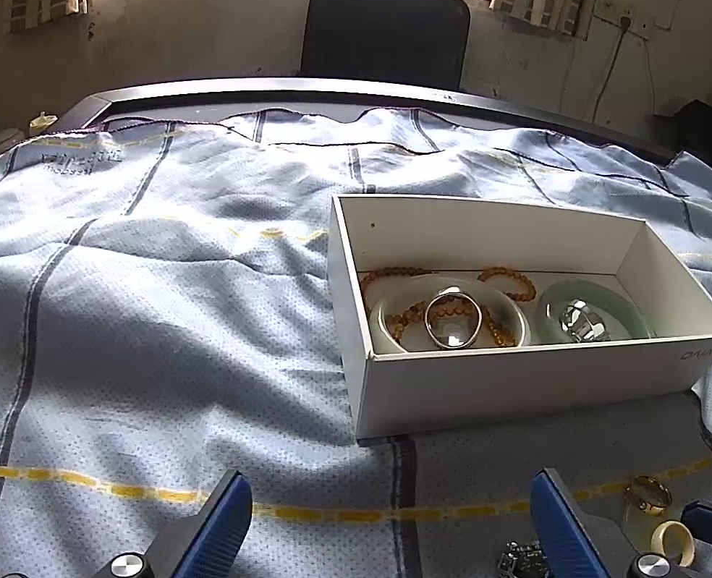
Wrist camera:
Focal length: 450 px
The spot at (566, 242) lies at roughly 9.1 in from the camera.
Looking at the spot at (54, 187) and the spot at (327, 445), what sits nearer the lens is the spot at (327, 445).
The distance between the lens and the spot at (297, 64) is 44.7 in.
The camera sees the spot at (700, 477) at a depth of 5.8 in.
